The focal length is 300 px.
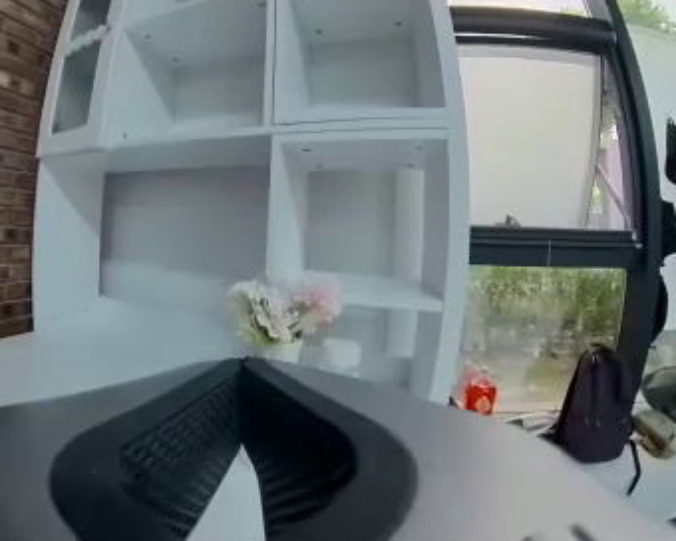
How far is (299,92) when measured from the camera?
0.538 m

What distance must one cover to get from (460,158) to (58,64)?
0.996 m

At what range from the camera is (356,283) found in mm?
604

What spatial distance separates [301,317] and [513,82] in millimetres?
1331

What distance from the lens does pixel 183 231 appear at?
80.0 centimetres

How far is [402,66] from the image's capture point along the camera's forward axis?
0.627 metres

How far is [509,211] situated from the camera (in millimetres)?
1205

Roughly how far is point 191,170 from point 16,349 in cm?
69.8

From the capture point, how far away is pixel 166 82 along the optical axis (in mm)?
631

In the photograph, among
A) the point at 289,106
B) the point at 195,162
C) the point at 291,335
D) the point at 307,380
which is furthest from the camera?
the point at 195,162

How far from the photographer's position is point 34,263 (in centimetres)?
54.8

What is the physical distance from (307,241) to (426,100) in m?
0.423

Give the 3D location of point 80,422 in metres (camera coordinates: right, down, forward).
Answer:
(-0.059, 0.042, 0.054)

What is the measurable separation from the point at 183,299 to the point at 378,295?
0.632 m

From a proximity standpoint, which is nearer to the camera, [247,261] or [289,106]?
[289,106]

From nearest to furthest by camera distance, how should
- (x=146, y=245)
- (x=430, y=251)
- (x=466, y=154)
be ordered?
(x=466, y=154)
(x=430, y=251)
(x=146, y=245)

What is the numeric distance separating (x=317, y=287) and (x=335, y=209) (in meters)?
0.415

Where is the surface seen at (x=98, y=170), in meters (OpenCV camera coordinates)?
(-0.728, -0.294, 0.690)

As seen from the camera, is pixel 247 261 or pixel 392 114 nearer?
pixel 392 114

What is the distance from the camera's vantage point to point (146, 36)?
1.602 feet

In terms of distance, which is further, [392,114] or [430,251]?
[430,251]

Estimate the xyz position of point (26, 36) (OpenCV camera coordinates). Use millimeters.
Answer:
(-891, -684, 397)

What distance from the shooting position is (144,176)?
0.780 metres
